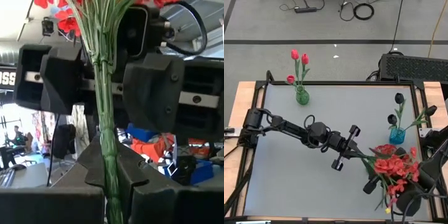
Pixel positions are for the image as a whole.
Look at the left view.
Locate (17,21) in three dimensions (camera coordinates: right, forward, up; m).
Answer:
(-1.551, 3.119, 1.475)

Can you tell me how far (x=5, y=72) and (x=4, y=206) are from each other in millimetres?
301

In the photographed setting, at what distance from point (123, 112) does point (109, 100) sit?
8.2 centimetres

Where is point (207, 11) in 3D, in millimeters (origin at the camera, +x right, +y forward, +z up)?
(1958, 4459, 2085)

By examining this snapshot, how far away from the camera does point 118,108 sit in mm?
182

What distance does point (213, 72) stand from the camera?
0.171 metres

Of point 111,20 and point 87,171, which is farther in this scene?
point 111,20

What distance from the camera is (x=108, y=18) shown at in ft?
0.391

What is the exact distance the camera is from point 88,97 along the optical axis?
0.620 ft

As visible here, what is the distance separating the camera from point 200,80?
0.177 metres

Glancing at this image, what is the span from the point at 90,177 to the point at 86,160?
0.48 inches

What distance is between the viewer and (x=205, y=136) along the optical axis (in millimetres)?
172

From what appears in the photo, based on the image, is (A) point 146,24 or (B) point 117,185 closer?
(B) point 117,185

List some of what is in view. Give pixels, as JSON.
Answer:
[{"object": "bundled stems", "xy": [110, 177]}]

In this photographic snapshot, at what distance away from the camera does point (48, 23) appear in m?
3.426

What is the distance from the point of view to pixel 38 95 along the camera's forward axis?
0.644ft

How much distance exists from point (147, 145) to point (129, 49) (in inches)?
117.01

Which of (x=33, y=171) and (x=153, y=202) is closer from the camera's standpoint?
(x=153, y=202)
